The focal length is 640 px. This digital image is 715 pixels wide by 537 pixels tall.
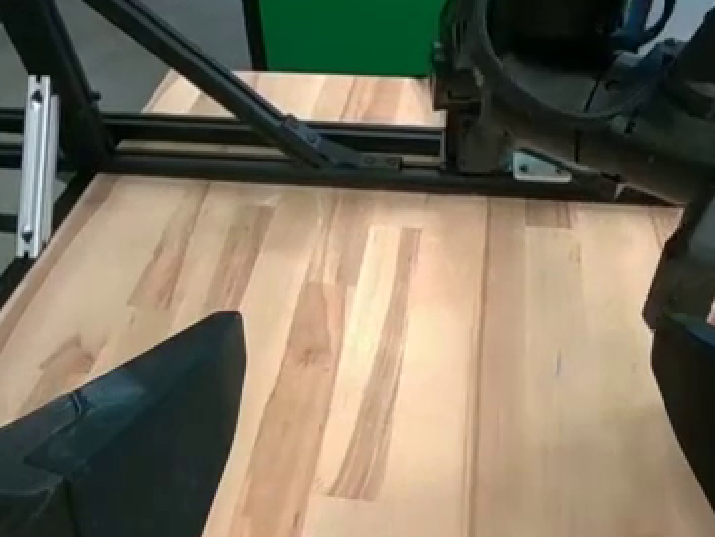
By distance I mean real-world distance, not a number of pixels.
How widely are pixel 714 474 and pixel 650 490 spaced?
337 mm

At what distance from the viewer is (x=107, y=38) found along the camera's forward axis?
2.539m

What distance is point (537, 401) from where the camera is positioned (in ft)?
1.413

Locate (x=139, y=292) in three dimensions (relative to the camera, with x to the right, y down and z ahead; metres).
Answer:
(-0.172, 0.018, 0.528)

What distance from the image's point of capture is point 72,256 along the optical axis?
0.562 metres

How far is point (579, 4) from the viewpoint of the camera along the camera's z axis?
24.8cm

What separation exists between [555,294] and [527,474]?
0.490 feet

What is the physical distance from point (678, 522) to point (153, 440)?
383 mm

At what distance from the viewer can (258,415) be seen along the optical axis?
1.459ft

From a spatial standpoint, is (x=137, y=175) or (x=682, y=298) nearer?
(x=682, y=298)

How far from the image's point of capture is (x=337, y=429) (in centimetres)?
43.2

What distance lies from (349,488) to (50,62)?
16.60 inches

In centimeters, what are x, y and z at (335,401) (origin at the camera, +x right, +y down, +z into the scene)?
(-1.4, 9.0, 44.6)

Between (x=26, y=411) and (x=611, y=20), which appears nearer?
(x=611, y=20)

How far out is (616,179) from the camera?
283 mm

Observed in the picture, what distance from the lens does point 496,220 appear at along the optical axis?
55.0 cm

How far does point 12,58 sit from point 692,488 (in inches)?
107.51

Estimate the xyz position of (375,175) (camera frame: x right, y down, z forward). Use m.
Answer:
(0.017, -0.084, 0.579)

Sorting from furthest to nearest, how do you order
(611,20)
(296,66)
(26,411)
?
1. (296,66)
2. (26,411)
3. (611,20)

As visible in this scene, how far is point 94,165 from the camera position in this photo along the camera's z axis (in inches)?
24.65

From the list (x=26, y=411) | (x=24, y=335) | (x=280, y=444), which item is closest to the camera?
(x=280, y=444)

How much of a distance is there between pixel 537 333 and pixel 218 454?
0.401 m

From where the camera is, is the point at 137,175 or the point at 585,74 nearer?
the point at 585,74
